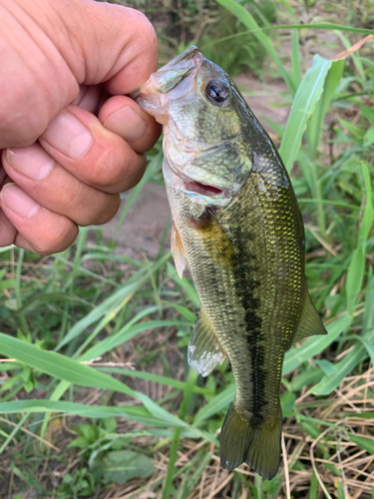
<question>camera to the point at (27, 24) distance pls
Answer in cm. Just the number.</question>
<answer>17.9</answer>
<question>If I'm looking through this camera, how far away is the broad green leaf near (303, 109)? Answer in cm. Just the number.</question>
<answer>25.3</answer>
<question>Find out if the point at (274, 328) is farther than 10 cm from the camera
(Y/N)</question>
<answer>Y.</answer>
<question>Work out how far the point at (135, 18) is from the camera's viewpoint. Answer in cm. Just the number.</question>
<answer>20.3</answer>
<question>Depth estimate for the point at (15, 169), please. Answer in cm. Just the number.</question>
<answer>21.5</answer>
